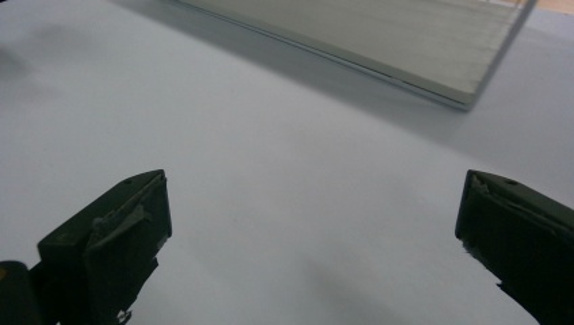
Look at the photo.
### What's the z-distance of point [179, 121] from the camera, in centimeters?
23.7 cm.

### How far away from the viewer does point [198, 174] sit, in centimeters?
20.3 cm.

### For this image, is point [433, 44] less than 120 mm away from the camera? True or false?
False.

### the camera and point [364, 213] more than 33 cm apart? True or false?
False.

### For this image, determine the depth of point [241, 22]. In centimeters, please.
31.4 cm.

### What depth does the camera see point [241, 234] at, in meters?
0.174 m.

